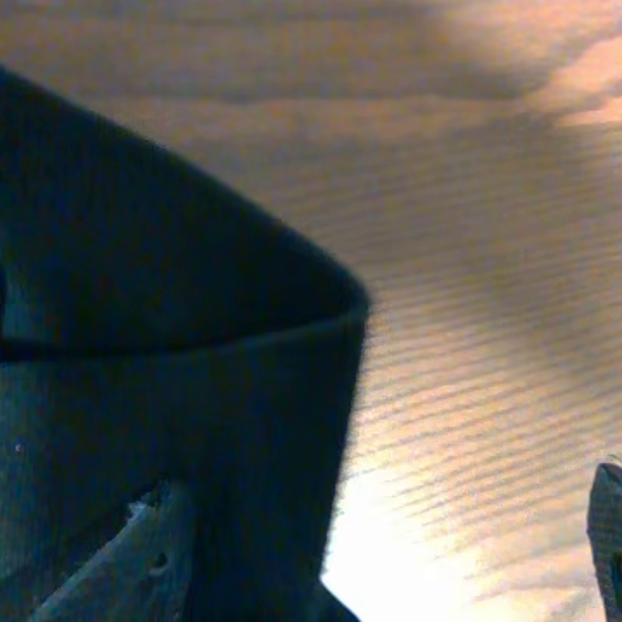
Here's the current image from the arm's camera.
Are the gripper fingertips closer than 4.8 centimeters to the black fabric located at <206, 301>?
No

